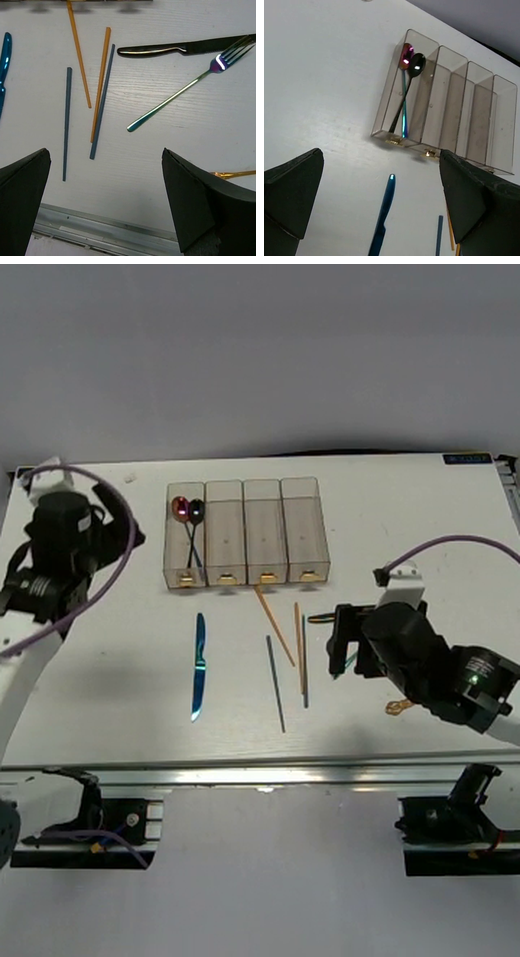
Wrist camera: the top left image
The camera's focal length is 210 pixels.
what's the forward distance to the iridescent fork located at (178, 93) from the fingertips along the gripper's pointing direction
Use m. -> 0.160m.
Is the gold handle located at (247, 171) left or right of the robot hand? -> Right.
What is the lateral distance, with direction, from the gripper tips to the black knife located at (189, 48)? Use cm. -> Right by 11.8cm.
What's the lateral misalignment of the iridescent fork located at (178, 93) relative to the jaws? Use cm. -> Right by 10.1cm.
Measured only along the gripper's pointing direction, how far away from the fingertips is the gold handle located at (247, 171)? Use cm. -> 5.9cm.
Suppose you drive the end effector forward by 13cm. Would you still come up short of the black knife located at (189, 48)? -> Yes.
